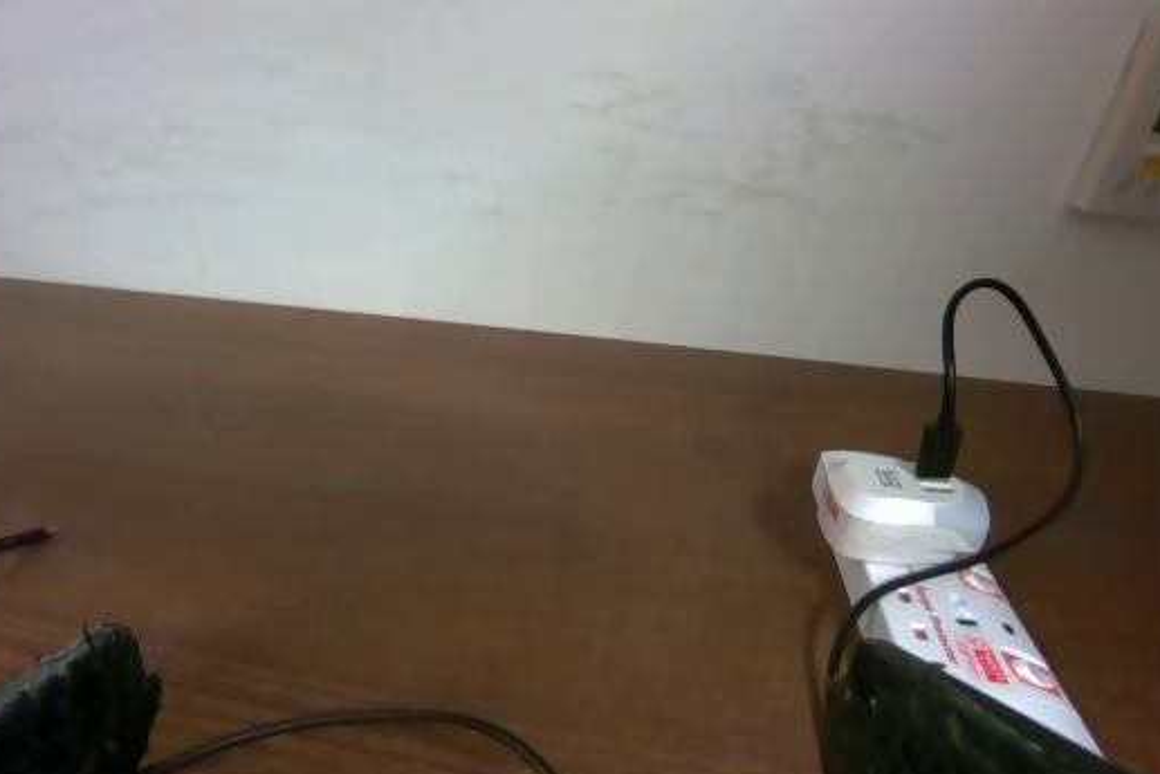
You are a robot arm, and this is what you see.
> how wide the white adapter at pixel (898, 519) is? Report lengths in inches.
1.9
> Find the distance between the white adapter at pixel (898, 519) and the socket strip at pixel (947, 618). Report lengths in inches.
1.8
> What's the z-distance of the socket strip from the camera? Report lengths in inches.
12.2
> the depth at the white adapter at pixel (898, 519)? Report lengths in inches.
13.1
